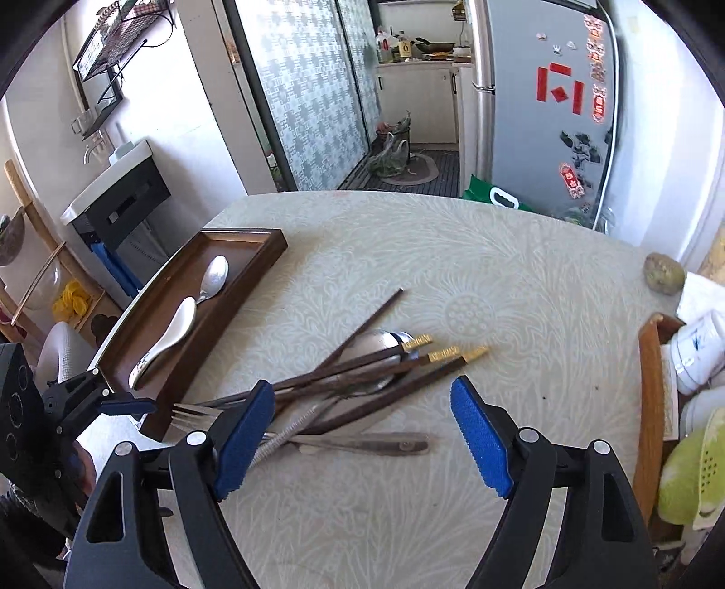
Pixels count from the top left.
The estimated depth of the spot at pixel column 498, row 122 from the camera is 22 inches.
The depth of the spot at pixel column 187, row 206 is 33 inches.
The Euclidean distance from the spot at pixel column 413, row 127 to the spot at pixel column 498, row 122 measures 57 inches.
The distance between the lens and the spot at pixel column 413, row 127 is 68 inches.
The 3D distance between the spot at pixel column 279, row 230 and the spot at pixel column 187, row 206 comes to 32 inches.
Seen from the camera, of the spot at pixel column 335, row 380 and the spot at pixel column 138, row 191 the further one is the spot at pixel column 138, row 191.
